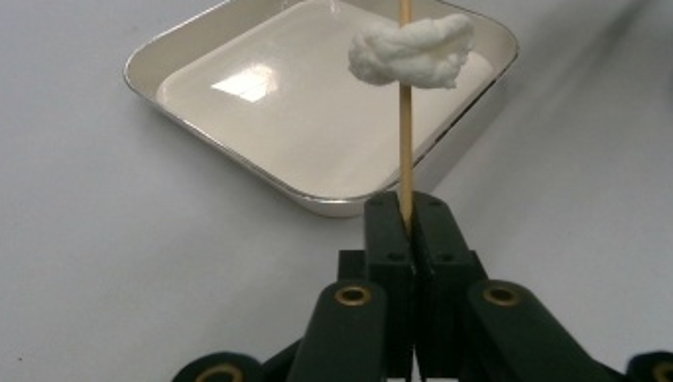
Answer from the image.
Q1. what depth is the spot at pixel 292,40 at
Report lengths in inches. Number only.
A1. 9.6

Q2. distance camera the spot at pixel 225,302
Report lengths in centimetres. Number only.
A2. 14.6

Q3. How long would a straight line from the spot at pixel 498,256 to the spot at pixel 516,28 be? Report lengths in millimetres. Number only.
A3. 164

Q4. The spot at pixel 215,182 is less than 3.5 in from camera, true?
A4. no

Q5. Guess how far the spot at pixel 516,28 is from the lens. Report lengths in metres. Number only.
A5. 0.252

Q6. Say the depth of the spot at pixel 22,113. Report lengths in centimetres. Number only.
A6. 21.5

